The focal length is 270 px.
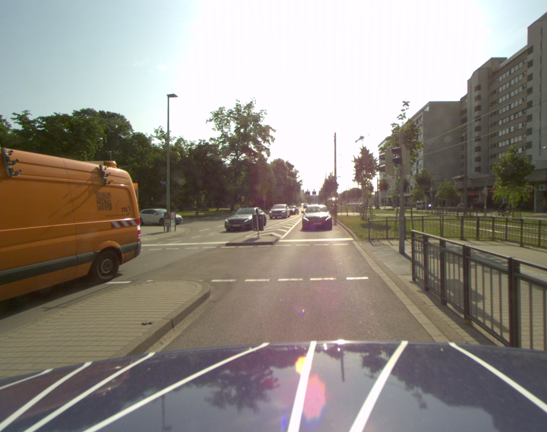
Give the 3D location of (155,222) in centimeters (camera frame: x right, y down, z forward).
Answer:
(-1036, 56, 2657)

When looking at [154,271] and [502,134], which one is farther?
[502,134]

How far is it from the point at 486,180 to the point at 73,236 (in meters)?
61.8

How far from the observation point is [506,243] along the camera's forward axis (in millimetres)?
8486

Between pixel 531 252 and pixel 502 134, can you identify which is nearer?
pixel 531 252

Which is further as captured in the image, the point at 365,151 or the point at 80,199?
the point at 365,151

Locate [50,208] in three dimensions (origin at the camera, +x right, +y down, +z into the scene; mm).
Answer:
(-3755, -148, 5312)

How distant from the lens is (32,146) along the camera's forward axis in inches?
765

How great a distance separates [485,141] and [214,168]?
69.8 meters

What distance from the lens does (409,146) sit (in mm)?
11602

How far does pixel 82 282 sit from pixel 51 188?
6.06 feet

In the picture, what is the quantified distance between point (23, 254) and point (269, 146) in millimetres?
50636

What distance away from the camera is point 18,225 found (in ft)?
15.8

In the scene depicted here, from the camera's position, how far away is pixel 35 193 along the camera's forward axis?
5.10 m

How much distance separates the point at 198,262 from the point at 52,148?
17.3 meters

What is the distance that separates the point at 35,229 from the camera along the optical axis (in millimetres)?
5029

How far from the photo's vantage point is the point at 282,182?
195 ft

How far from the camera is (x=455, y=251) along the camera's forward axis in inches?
308

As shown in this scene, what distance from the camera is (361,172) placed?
2063 centimetres

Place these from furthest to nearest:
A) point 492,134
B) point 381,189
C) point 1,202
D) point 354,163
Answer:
1. point 492,134
2. point 381,189
3. point 354,163
4. point 1,202

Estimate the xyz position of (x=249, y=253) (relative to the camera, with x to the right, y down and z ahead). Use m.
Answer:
(-0.73, 1.28, 9.70)

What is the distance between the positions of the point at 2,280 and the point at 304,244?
8157 millimetres

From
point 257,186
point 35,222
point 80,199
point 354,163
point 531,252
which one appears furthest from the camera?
point 257,186
